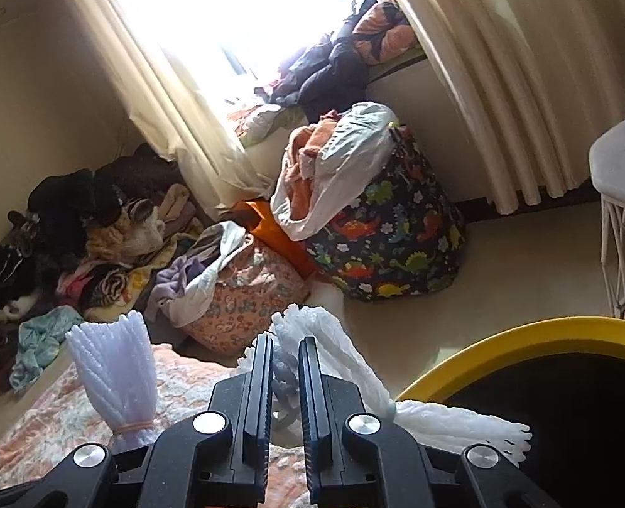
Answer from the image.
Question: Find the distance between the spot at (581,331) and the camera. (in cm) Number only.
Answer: 22.6

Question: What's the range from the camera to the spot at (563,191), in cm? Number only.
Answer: 100.1

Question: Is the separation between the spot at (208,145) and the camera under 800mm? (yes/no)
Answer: no

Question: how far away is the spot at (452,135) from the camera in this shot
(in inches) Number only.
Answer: 47.0

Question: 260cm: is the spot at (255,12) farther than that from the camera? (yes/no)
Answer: no

